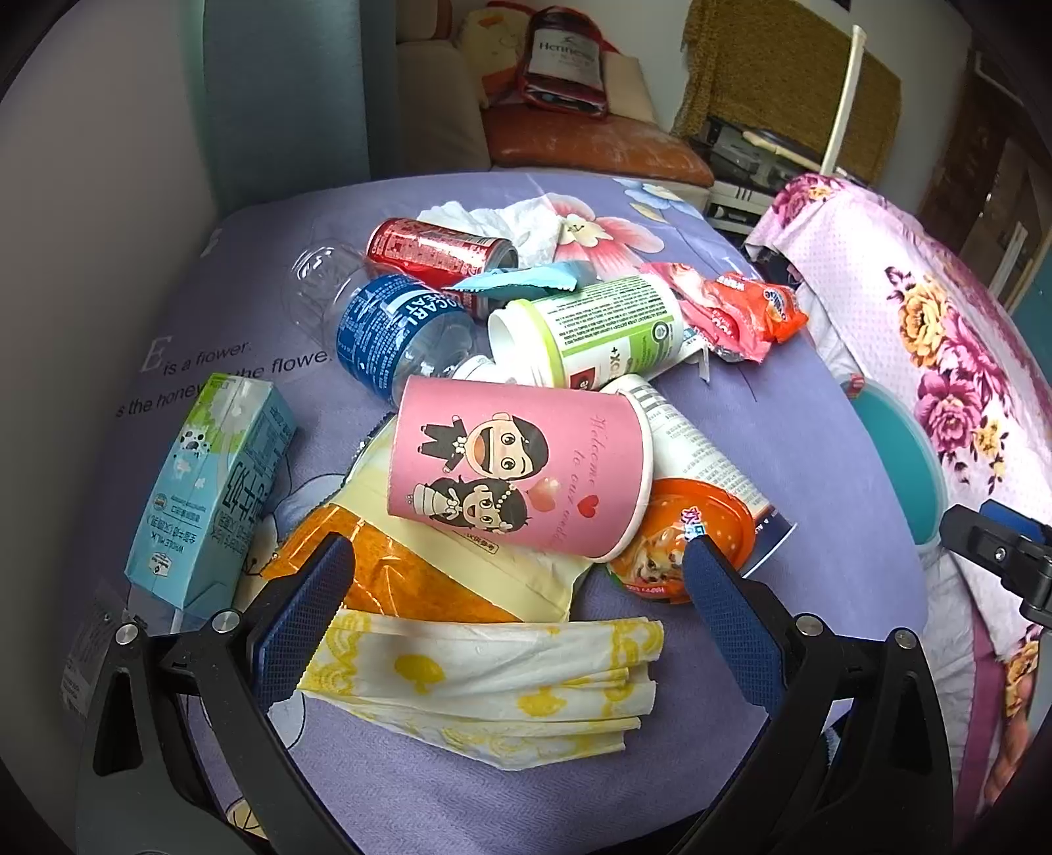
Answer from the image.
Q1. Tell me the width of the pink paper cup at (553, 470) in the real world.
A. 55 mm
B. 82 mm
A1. A

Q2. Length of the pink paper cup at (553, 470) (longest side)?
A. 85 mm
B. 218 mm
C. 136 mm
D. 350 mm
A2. A

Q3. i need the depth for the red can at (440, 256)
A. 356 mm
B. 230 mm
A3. B

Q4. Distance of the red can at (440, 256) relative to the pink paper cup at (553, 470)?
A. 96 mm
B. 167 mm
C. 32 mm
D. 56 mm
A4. B

